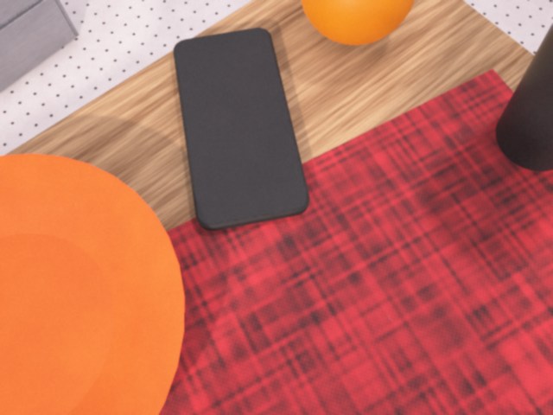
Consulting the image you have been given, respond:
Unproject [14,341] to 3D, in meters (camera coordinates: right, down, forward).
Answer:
(-0.144, 0.074, 0.260)

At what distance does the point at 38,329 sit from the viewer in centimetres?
26.2

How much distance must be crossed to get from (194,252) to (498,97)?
0.225m

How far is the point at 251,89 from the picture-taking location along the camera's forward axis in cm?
31.5

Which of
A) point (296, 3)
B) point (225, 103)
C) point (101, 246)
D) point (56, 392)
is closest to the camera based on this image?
point (56, 392)

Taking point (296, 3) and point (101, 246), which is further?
point (296, 3)

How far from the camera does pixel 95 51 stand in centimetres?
133.1

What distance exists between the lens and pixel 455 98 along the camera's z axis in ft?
1.046

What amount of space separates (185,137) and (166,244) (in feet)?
0.259

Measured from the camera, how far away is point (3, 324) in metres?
0.263

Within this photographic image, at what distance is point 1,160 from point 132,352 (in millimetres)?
139

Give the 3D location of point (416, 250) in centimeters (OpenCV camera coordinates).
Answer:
(8.2, 2.5, 28.0)

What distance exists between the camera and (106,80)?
1.293m

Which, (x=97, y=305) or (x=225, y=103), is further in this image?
(x=225, y=103)

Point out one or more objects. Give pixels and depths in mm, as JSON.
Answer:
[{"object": "phone", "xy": [238, 130], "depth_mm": 303}]

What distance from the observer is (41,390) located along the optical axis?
0.820 ft

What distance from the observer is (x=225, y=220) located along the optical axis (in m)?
0.280

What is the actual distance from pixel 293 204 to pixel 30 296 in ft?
0.522
